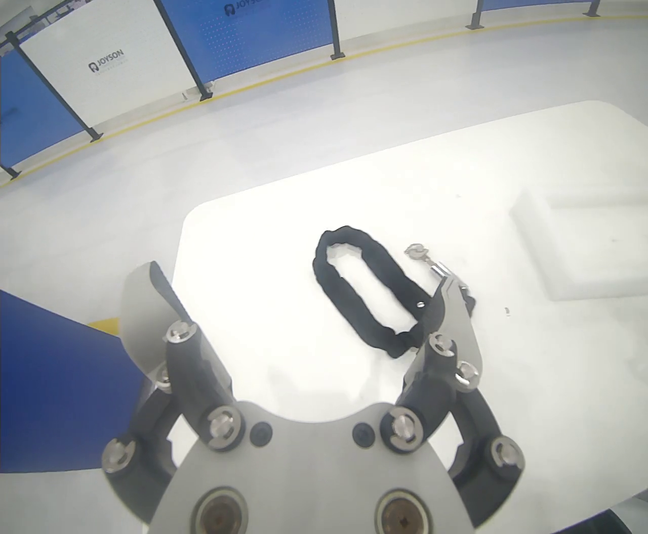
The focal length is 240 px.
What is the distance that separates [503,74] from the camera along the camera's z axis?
5.865ft

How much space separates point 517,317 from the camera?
287 mm

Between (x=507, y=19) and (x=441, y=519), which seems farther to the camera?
(x=507, y=19)

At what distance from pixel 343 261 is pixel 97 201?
2.450m

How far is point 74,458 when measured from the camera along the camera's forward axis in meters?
0.612

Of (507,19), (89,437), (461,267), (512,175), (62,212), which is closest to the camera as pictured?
(461,267)

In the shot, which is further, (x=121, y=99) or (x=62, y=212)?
(x=121, y=99)

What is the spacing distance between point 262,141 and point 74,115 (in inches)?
102.18

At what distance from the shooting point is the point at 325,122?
1.864m

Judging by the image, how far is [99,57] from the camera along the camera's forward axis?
2163 mm

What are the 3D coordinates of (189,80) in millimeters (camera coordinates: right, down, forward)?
(-1366, -2037, 2515)

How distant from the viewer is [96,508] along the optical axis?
819 mm

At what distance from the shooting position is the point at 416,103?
176.8cm

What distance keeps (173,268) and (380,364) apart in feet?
4.397

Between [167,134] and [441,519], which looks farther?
[167,134]

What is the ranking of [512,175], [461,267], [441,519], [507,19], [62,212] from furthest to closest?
1. [507,19]
2. [62,212]
3. [512,175]
4. [461,267]
5. [441,519]

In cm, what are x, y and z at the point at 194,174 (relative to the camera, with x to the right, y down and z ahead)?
(-91.8, -70.6, 181.9)

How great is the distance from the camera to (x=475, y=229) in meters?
0.368

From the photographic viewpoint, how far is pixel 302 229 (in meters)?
0.439

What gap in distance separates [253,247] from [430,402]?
406 millimetres

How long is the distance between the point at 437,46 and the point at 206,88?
2468 millimetres

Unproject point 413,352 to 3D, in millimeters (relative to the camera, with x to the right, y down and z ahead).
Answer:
(121, 103, 291)

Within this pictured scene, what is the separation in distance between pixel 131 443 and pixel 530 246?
1.509ft
